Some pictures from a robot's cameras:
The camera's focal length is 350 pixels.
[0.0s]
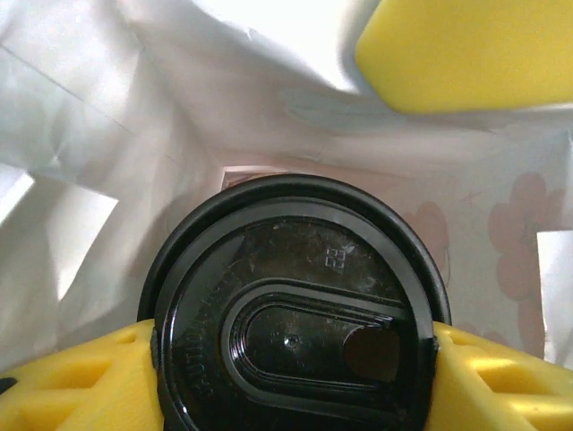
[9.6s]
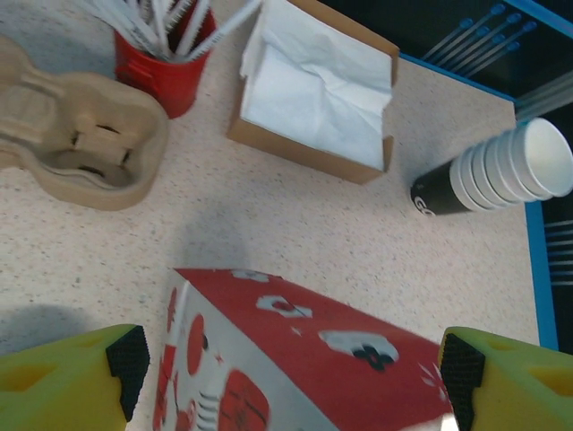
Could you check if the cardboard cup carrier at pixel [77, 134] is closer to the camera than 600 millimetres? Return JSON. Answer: {"result": true}
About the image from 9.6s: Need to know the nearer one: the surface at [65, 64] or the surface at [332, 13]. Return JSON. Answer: {"result": "surface at [65, 64]"}
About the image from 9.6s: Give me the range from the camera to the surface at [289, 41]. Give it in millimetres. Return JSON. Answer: {"result_mm": 452}
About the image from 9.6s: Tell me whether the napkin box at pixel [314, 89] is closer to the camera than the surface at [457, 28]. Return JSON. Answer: {"result": true}
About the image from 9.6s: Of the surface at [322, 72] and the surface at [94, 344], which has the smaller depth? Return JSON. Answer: {"result": "surface at [94, 344]"}
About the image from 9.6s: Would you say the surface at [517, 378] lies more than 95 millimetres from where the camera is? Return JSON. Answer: {"result": false}
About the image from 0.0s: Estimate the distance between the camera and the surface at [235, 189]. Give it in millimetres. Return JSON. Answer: {"result_mm": 94}
